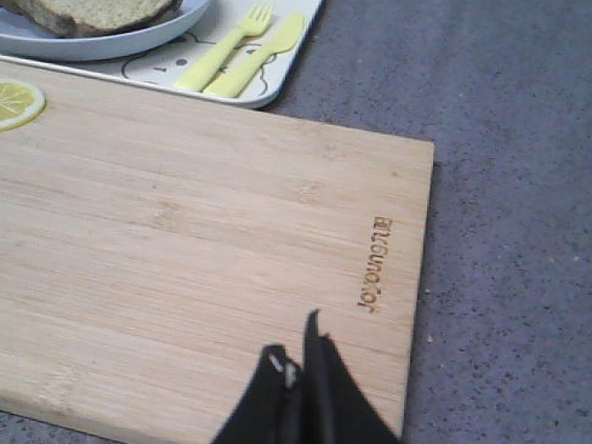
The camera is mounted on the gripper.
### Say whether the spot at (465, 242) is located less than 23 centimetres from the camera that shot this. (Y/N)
N

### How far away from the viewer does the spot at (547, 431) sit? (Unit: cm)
27.3 centimetres

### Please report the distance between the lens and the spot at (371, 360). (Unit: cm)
27.5 centimetres

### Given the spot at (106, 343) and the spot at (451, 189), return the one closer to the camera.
the spot at (106, 343)

